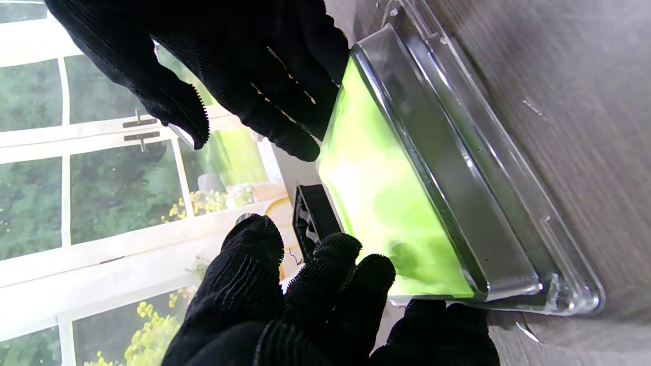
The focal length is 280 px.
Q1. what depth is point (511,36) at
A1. 9.1 cm

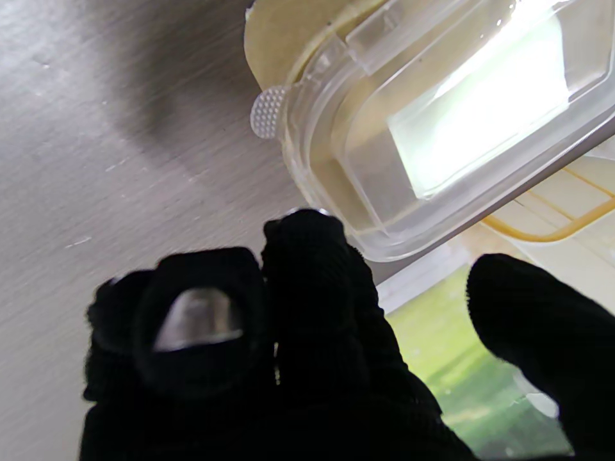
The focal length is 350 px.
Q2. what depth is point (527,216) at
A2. 40.3 cm

